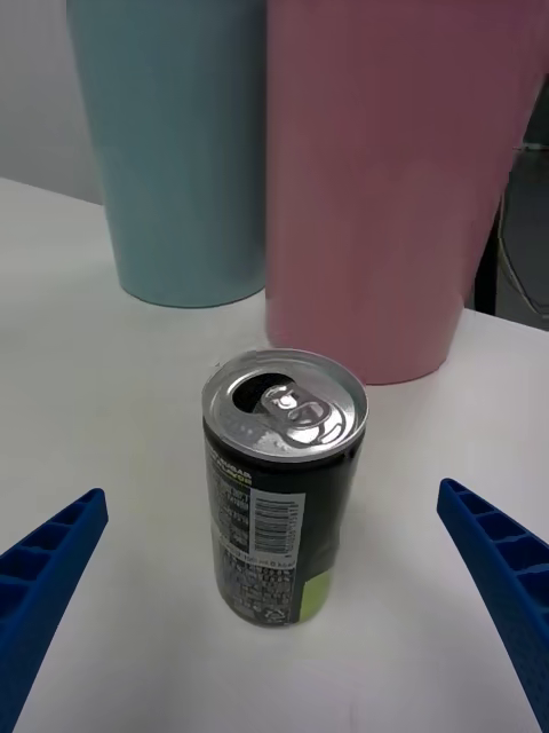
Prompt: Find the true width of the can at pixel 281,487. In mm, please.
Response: Around 46 millimetres, I'd say.

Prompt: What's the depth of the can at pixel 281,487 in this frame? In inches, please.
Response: Close to 5.0 inches.

